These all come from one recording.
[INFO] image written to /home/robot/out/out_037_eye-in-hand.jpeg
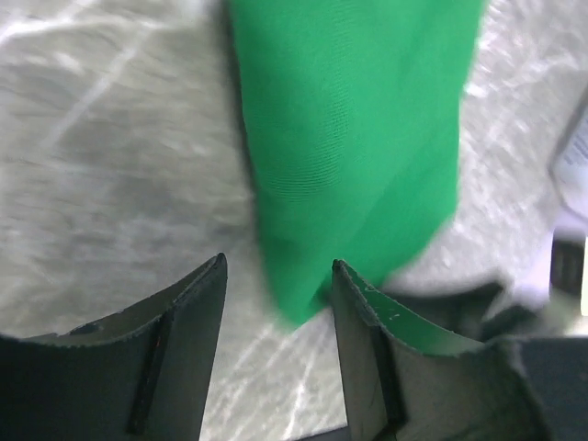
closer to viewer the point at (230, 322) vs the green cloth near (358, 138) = green cloth near (358, 138)
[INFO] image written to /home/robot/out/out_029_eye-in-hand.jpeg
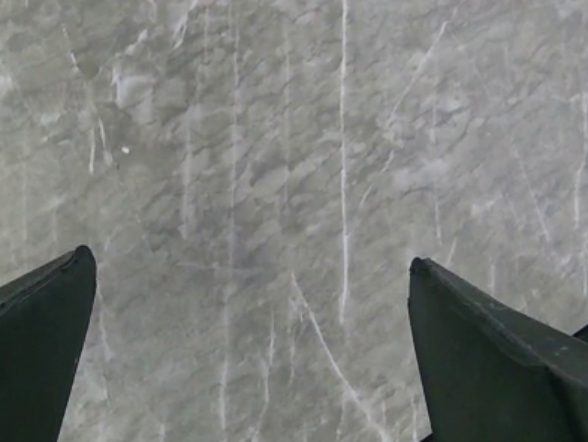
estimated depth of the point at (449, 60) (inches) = 17
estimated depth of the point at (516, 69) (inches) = 18
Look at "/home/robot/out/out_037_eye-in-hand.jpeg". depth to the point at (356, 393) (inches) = 4
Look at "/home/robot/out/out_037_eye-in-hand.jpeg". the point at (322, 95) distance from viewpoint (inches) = 6
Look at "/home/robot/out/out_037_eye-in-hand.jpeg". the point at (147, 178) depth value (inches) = 6
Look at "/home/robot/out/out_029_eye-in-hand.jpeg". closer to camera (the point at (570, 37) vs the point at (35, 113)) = point at (35, 113)
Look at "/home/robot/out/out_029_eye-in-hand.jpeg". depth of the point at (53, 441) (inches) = 5
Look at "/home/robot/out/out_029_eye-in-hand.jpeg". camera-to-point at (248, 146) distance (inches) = 14
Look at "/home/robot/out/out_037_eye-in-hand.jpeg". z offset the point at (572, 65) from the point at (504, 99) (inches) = 3
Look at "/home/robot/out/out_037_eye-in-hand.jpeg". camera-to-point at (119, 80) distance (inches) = 5
